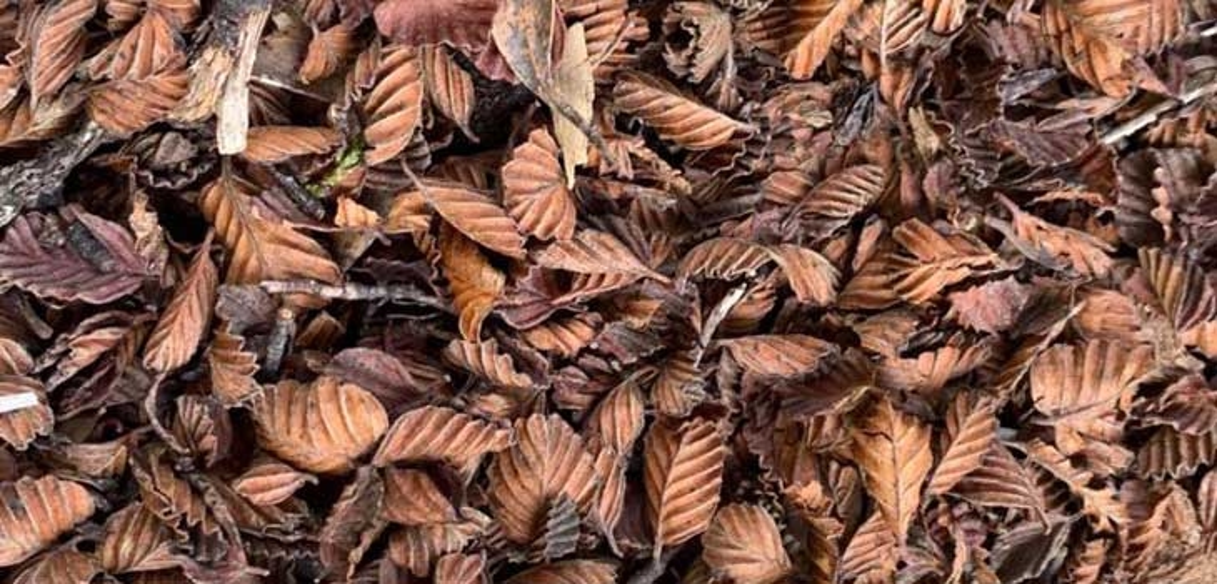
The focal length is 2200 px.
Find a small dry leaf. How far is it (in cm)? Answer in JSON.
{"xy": [319, 422], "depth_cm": 82.8}
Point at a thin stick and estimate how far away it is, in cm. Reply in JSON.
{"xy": [357, 292], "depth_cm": 85.5}
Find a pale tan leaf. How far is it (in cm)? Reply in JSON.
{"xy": [575, 95], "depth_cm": 84.2}
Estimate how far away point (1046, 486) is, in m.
0.969
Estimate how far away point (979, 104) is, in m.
0.929
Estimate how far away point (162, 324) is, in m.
0.824
